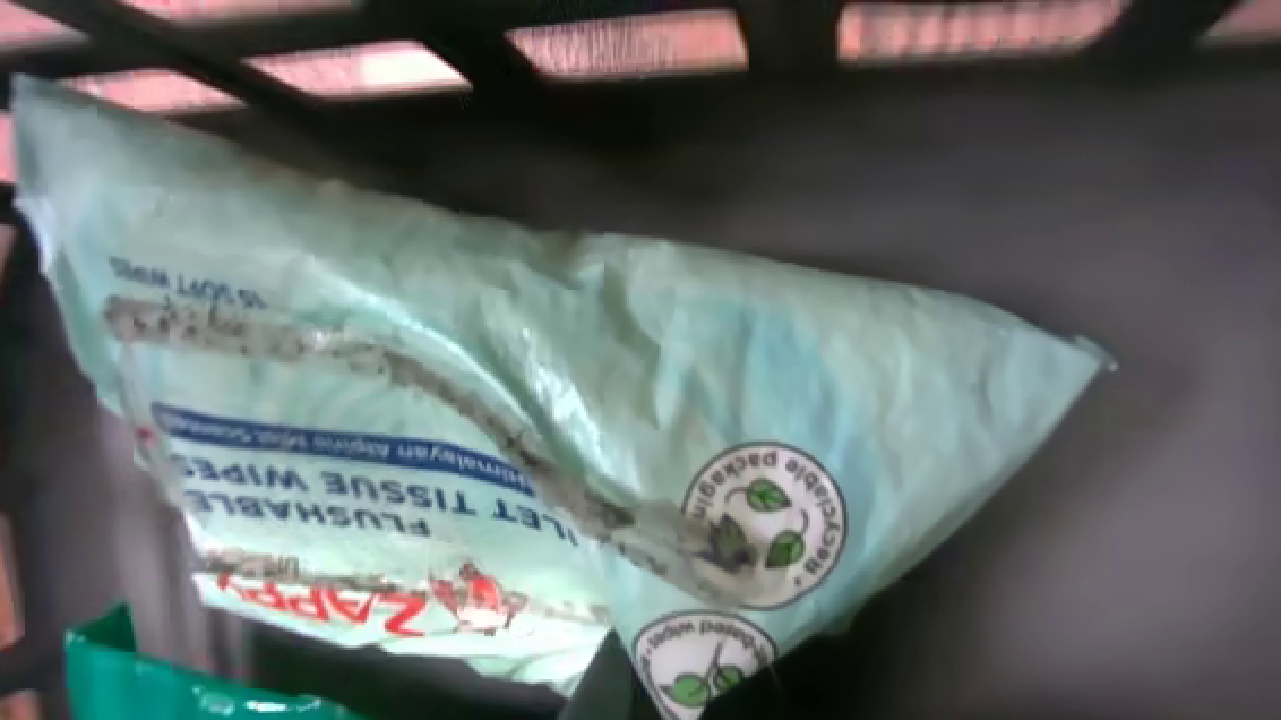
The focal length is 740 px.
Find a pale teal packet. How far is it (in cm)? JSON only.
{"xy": [809, 406], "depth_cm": 7.9}
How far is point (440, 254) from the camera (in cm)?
9.1
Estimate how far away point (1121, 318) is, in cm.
9.4
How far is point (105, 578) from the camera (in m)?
0.138
